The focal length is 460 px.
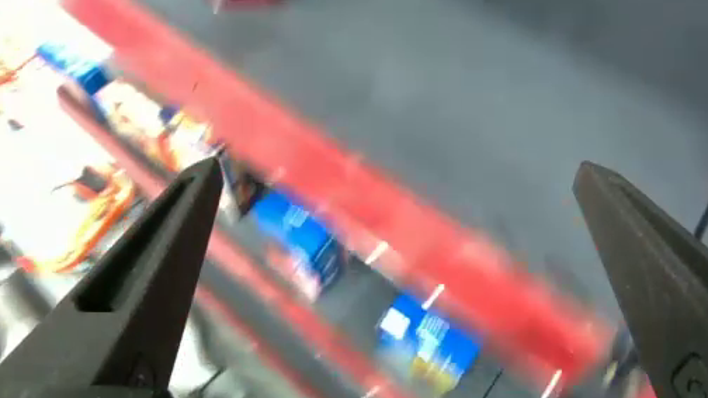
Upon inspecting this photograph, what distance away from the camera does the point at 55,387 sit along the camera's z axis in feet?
0.209

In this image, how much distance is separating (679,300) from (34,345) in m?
0.107

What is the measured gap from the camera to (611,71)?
0.263m

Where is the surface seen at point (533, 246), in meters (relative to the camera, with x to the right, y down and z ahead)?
(0.084, 0.022, 0.211)

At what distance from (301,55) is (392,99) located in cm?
6.3

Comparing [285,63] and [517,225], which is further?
[285,63]

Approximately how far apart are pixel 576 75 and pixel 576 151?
55 mm

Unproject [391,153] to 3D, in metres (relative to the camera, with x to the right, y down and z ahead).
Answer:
(0.020, -0.024, 0.238)

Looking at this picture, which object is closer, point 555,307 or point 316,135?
point 555,307

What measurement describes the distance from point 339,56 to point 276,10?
5.8 centimetres

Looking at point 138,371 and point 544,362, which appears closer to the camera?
point 138,371

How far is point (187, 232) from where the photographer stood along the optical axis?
0.101m

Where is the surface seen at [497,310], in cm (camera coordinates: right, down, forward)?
(6.9, 5.3, 22.0)

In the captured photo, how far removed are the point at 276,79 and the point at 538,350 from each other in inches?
7.82

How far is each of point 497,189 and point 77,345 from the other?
0.194m

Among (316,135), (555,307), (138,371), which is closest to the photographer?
(138,371)

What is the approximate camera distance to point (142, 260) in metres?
0.090

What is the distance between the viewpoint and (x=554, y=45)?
274mm

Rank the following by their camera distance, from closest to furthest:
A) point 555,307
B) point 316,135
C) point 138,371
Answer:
point 138,371 < point 555,307 < point 316,135

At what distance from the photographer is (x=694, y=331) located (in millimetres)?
76

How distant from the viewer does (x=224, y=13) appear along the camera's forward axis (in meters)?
0.292

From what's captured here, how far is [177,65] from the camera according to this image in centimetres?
28.3

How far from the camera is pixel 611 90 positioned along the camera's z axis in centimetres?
25.5
